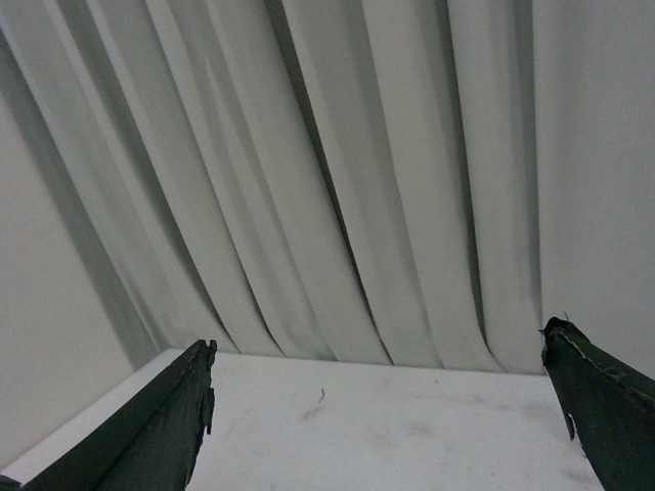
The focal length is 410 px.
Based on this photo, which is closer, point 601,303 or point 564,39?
point 564,39

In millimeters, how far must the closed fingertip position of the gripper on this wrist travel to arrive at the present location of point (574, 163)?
393

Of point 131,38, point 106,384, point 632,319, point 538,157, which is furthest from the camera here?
point 106,384

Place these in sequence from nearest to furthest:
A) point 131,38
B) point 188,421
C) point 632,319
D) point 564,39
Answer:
point 188,421 < point 564,39 < point 632,319 < point 131,38

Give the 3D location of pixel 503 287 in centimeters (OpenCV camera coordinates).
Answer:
(21.5, 4.6, 50.0)

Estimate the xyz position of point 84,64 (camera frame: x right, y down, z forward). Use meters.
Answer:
(-0.397, -0.302, 0.656)

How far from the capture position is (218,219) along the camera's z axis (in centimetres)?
70.1

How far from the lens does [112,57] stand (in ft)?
2.01

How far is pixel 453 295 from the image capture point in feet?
1.74

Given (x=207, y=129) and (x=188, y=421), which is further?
(x=207, y=129)

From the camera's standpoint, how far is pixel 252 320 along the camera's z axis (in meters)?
0.78

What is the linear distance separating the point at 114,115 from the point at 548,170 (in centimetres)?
66.7

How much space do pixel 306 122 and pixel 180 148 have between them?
0.23 m

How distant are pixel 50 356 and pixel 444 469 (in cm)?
75.2

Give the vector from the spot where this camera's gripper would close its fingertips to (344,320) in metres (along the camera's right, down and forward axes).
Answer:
(0.017, 0.091, 0.560)

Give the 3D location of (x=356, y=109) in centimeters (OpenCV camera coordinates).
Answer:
(3.3, -16.7, 48.4)

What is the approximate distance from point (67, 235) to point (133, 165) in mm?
252

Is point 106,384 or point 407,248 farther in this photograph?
point 106,384

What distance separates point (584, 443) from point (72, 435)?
910 millimetres

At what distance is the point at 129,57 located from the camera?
0.60 metres

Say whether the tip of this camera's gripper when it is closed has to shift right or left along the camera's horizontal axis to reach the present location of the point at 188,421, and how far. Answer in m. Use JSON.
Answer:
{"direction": "left", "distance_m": 0.037}

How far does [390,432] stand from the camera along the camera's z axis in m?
0.55

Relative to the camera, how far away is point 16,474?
2.277 ft

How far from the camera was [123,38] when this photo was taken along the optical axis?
0.59 meters

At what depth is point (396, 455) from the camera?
0.51 metres

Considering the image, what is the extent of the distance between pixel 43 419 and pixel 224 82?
719 mm

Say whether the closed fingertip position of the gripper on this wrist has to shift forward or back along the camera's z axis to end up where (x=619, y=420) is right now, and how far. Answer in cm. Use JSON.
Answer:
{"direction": "back", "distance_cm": 2.5}
